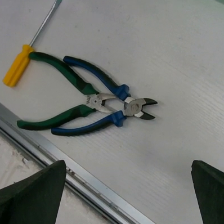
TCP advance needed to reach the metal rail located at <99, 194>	6 centimeters
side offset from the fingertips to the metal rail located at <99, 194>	Left 4 centimeters
